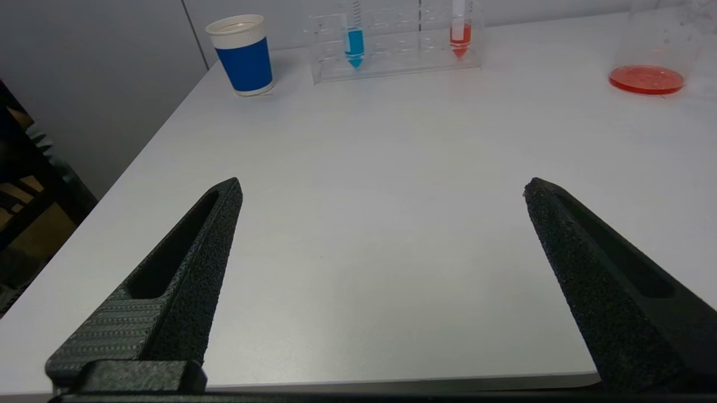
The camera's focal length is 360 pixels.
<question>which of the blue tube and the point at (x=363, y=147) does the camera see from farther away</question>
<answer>the blue tube</answer>
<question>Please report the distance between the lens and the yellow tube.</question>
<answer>This photo doesn't show any yellow tube.</answer>
